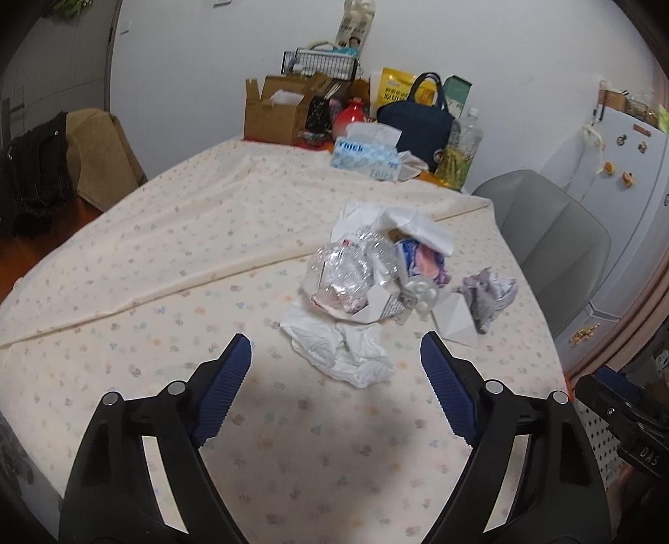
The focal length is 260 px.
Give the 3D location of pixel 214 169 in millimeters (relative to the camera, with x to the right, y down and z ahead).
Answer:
(-221, -181, 412)

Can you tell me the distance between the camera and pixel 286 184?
0.396 m

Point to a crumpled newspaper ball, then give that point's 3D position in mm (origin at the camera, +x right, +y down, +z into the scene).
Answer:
[487, 295], at (146, 26, 212)

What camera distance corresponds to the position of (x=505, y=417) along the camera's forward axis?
0.053 m

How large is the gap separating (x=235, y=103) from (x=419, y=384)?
1.183m

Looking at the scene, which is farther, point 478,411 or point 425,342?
point 425,342

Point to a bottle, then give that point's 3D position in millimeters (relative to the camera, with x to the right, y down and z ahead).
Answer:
(460, 151), at (318, -294, 543)

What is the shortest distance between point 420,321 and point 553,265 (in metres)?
0.550

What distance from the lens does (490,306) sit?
0.220 metres

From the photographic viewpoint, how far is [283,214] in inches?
13.09

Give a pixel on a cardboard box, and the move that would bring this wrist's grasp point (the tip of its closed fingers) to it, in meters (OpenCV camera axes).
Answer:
(276,111), offset (-0.141, -0.419, 0.406)

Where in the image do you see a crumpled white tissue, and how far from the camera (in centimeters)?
(341, 350), 18.8 centimeters

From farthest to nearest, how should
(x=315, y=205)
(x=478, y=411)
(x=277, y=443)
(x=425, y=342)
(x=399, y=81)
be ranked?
(x=399, y=81)
(x=315, y=205)
(x=277, y=443)
(x=425, y=342)
(x=478, y=411)

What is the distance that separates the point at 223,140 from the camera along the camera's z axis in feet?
3.297

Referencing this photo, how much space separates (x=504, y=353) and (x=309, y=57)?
3.132ft

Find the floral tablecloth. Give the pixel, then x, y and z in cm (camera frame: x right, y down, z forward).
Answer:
(146,260), at (-19.8, -0.9, 22.0)

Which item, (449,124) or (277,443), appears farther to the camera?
(449,124)

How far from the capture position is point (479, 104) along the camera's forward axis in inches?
29.77

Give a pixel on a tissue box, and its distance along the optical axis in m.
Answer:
[366,157], 0.460 m

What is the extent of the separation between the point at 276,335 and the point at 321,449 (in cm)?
9.6

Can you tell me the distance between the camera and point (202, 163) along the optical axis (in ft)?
1.399

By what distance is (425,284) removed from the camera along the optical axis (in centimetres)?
22.5

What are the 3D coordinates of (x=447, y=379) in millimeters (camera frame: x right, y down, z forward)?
(41, 41, 81)
